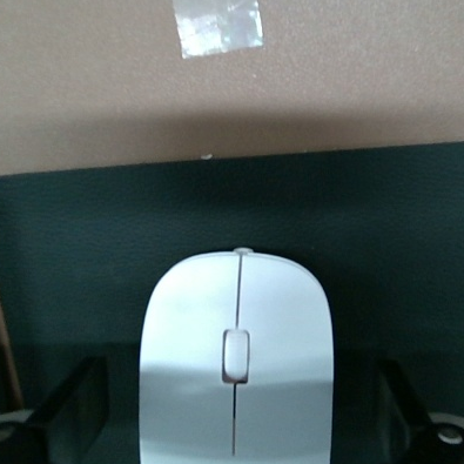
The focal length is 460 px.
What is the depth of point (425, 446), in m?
0.100
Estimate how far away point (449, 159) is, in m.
0.137
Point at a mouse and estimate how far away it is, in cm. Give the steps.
Pixel: (236, 354)
Opposite edges: (140, 361), (333, 361)
Apparent size = 333 − 140 = 193 px
Actual size ≈ 5.8 cm
Distance = focal length × actual size / apparent size = 460 × 5.8 / 193 = 13.8 cm
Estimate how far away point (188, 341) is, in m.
0.136
